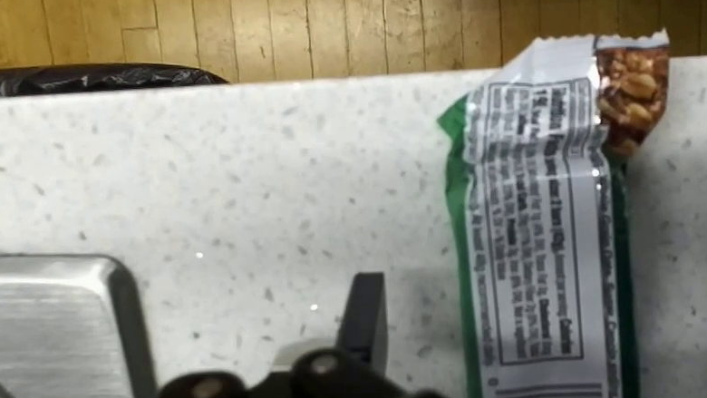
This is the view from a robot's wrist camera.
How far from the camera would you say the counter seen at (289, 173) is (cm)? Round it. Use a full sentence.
From the lens, the counter seen at (289, 173) is about 18 cm away.

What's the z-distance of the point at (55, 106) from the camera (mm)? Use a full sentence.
From the viewpoint of this photo, the point at (55, 106) is 184 mm away.

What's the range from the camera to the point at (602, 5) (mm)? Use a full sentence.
The camera is separated from the point at (602, 5) by 949 mm.

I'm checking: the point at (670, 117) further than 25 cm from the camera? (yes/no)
no

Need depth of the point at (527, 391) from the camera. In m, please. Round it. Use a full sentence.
Along the camera's viewing axis, the point at (527, 391) is 0.15 m out.

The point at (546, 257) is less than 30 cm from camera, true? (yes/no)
yes

